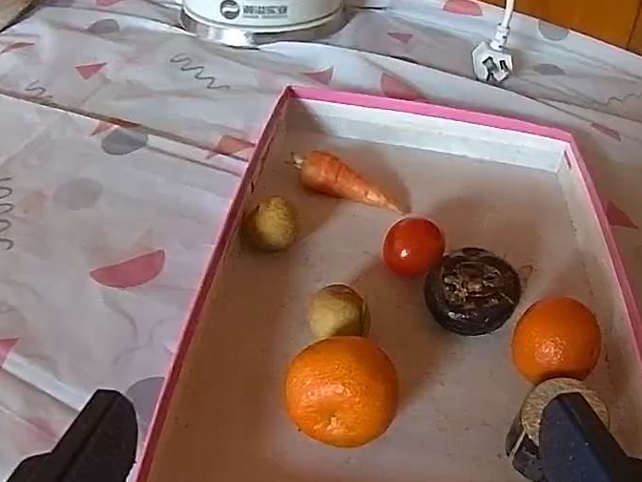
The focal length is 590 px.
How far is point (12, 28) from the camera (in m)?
0.48
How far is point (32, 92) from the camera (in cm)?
39.3
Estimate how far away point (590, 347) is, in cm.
21.9
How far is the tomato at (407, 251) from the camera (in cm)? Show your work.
Real size: about 3.0 cm
Endpoints: (390, 271), (433, 223)
Size in pixels = sqrt((433 - 390)^2 + (271 - 223)^2) = 64 px
Distance = focal length * real size / size in pixels = 590 * 3.0 / 64 = 27.7 cm
